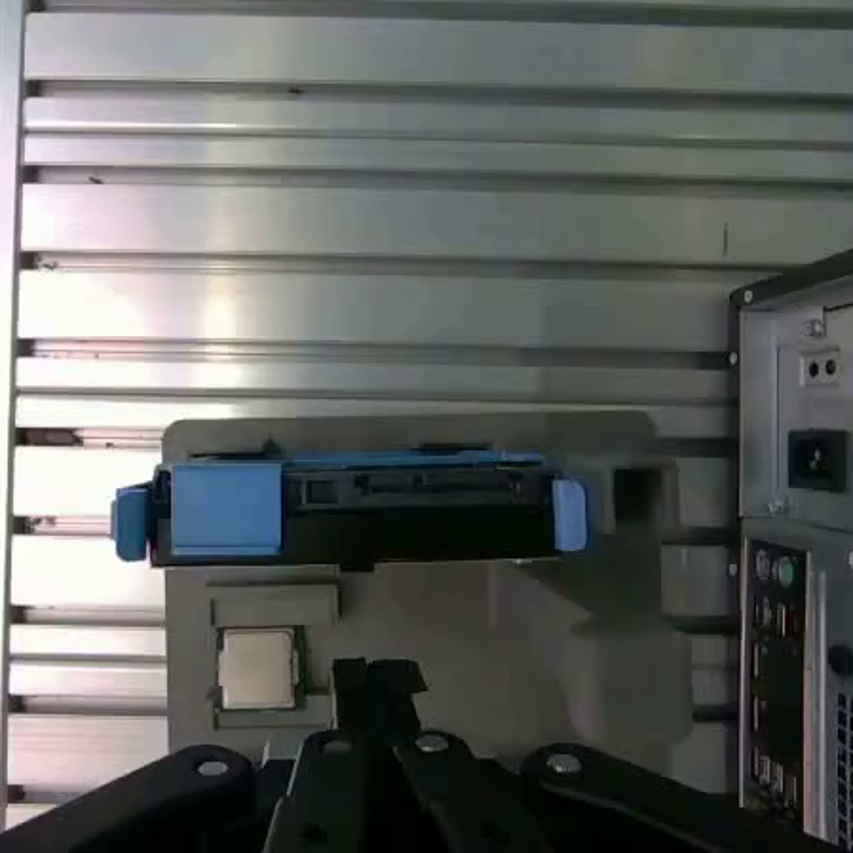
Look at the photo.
To look directly at the processor chip at (255, 665), should a person facing the camera head-on turn left or right?
(A) left
(B) right
(B) right

Quick one: tapping the grey fixture to move it nearer the processor chip at (255, 665). left or right side, as seen in the image?
(A) left
(B) right
(B) right

Compared with the processor chip at (255, 665), does the disk have more room between it and the photo's top edge?
(A) yes
(B) no
(B) no

Tap the grey fixture on its side farthest from the disk. Does it scoot right or left as the camera sees it?
(A) right
(B) left
(B) left

Turn the image upside down: which of the processor chip at (255, 665) or the disk would now appear higher?
(A) the processor chip
(B) the disk
(A) the processor chip

